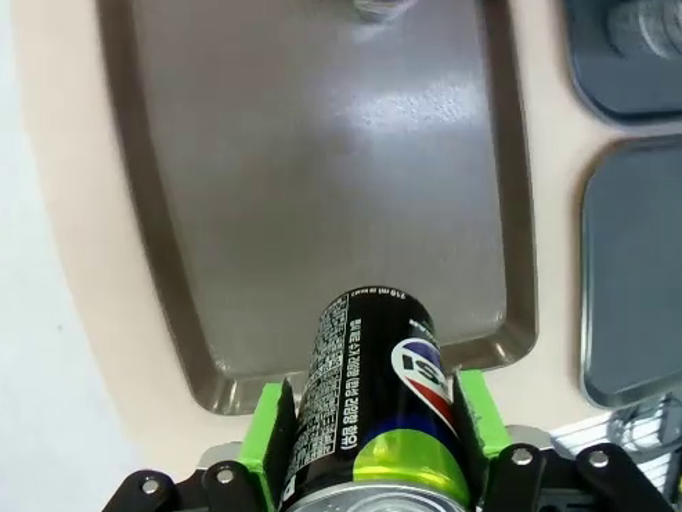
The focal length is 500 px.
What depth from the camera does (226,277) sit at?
1.262ft

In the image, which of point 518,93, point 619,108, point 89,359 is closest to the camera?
point 518,93

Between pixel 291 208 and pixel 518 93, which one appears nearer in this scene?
pixel 518 93

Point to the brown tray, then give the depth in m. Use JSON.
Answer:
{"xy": [311, 188], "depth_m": 0.364}

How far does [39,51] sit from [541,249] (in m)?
0.43

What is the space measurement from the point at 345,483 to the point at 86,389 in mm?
411

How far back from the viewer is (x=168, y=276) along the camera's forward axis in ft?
1.22

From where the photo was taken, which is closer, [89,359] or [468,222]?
[468,222]

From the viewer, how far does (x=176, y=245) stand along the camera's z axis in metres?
0.37

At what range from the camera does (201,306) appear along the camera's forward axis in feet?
1.29

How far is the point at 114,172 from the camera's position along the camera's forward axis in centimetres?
35.6

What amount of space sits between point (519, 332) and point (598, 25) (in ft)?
0.85

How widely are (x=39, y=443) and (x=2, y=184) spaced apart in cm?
28.1

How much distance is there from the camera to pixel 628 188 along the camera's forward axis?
373 mm

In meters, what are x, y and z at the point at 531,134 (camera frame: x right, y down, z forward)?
(0.146, -0.093, 0.359)

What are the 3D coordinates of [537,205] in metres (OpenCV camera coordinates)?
(0.156, -0.040, 0.377)

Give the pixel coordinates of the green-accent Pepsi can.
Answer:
(368, 375)

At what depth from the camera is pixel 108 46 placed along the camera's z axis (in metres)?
0.31

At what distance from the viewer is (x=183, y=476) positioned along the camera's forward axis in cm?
45.9
